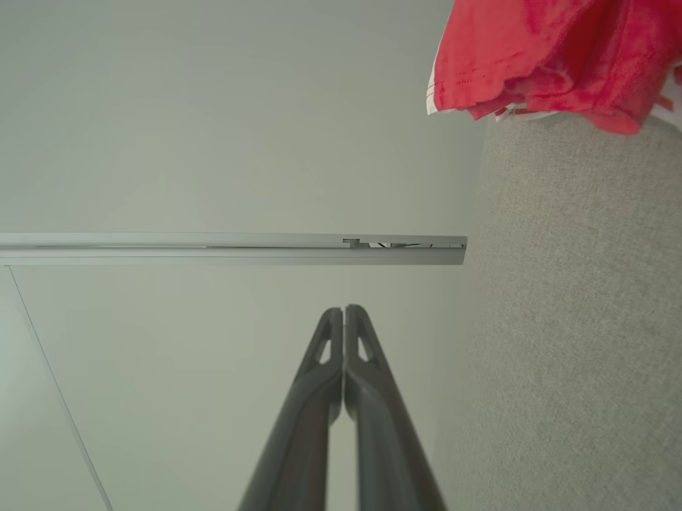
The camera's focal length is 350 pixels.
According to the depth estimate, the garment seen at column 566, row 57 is twelve centimetres from the camera.
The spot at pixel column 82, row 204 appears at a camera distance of seventy-two centimetres.
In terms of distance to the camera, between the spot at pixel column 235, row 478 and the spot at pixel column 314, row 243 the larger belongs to the spot at pixel column 235, row 478.
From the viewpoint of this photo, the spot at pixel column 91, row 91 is sixty-four centimetres away.
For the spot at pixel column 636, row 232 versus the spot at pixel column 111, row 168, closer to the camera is the spot at pixel column 636, row 232.
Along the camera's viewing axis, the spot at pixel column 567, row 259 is twenty-one centimetres out.
